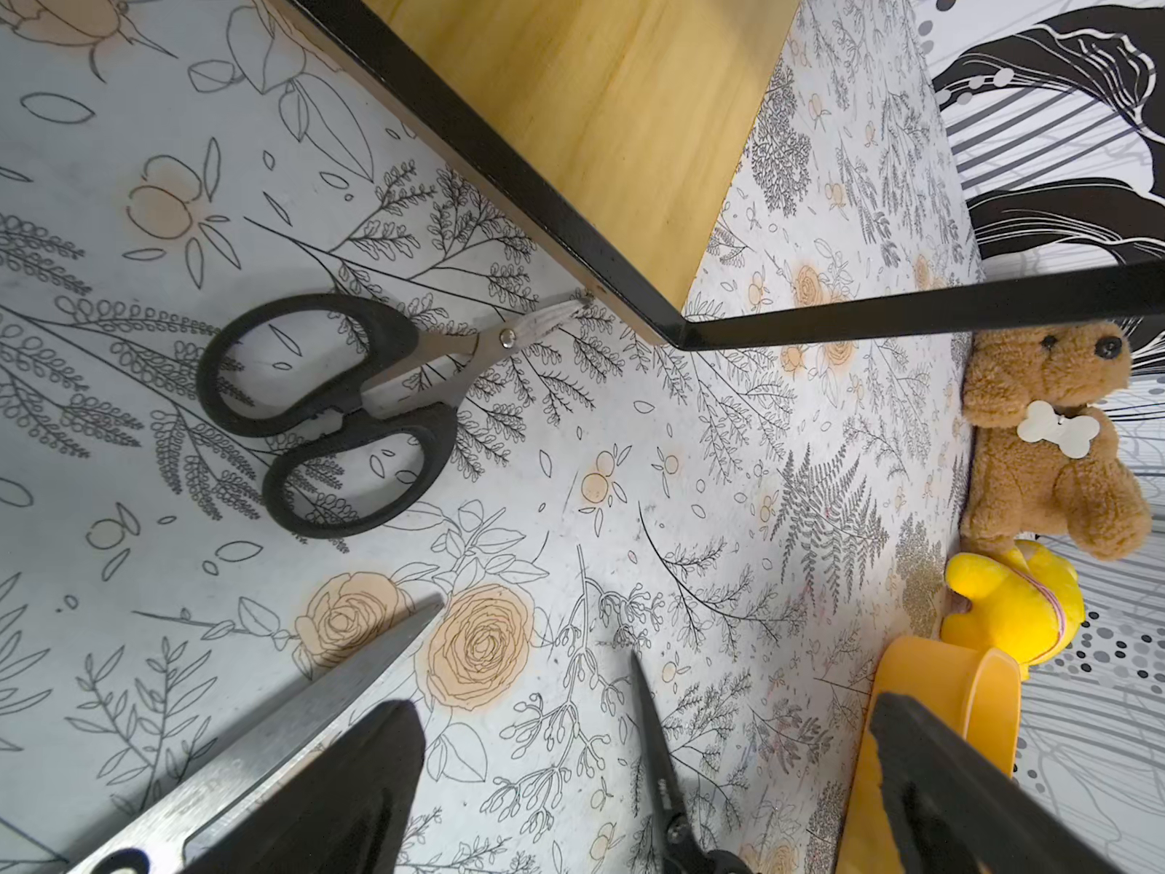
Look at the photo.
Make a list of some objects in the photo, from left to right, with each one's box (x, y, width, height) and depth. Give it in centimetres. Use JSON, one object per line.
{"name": "black-handled scissors", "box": [197, 293, 386, 245], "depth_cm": 13.7}
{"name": "black-handled scissors", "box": [631, 652, 123, 222], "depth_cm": 20.6}
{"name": "orange plastic cup", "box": [835, 637, 186, 237], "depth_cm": 42.1}
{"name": "yellow toy", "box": [940, 540, 146, 140], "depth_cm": 42.3}
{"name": "brown teddy bear", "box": [960, 322, 191, 238], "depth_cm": 46.2}

